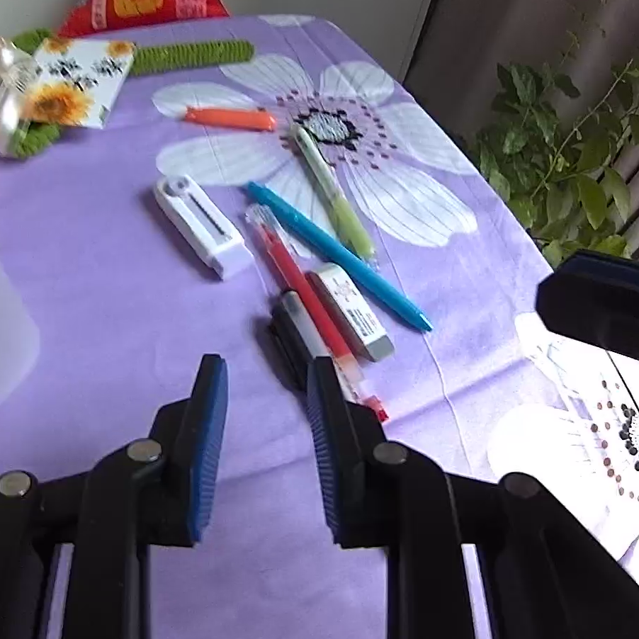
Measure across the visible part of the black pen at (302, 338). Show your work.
Physical size ≈ 2.2 cm
Edge pixels: (277, 349), (317, 332)
Size in pixels = sqrt((317 - 277)^2 + (349 - 332)^2) = 43 px
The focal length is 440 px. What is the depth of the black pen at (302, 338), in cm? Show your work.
Depth = focal length * physical size / size in pixels = 440 * 2.2 / 43 = 22.5 cm
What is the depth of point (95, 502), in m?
0.062
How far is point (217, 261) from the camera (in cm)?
22.9
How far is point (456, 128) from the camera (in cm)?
84.6
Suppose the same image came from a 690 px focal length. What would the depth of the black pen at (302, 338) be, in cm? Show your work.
Depth = focal length * physical size / size in pixels = 690 * 2.2 / 43 = 35.3 cm
